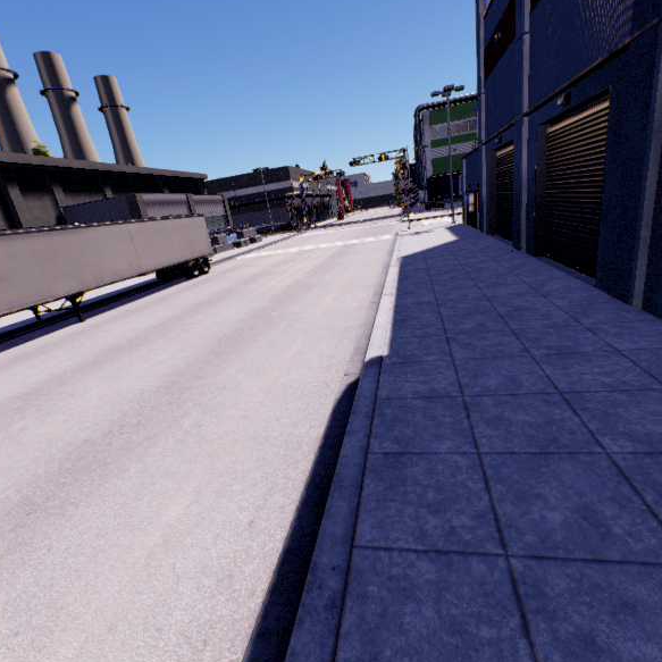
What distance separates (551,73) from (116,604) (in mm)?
15328

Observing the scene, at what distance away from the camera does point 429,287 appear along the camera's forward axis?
11336 mm

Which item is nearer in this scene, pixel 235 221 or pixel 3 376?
pixel 3 376

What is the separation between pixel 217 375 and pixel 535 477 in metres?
6.33

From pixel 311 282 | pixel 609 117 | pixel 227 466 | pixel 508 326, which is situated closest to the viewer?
pixel 227 466

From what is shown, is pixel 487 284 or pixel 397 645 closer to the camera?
pixel 397 645

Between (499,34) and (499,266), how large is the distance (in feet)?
36.9

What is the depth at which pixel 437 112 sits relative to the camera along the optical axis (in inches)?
2240

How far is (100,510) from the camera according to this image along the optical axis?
14.8 ft

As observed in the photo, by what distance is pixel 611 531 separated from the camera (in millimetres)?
2921

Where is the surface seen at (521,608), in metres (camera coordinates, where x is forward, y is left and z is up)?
(2.51, -1.33, -1.92)

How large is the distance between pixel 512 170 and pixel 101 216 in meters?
33.3

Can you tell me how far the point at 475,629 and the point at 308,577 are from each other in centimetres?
126

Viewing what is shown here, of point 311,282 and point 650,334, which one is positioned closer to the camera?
point 650,334

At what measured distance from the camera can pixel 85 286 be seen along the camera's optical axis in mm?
16049

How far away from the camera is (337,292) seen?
13.9 meters

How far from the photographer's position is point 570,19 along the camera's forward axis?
9387mm

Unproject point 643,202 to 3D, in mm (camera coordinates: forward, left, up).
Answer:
(6780, -5899, 2422)

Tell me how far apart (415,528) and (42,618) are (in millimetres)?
3434

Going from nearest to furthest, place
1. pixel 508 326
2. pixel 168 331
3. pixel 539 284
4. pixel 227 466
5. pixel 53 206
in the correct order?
1. pixel 227 466
2. pixel 508 326
3. pixel 539 284
4. pixel 168 331
5. pixel 53 206

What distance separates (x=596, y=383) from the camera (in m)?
4.95

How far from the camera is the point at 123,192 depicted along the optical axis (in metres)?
40.9

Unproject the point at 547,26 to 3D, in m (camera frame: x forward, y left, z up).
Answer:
(10.82, -6.53, 9.14)
